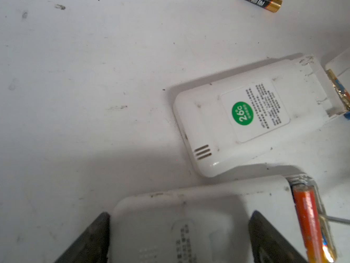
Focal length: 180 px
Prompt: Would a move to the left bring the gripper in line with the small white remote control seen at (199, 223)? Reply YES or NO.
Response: NO.

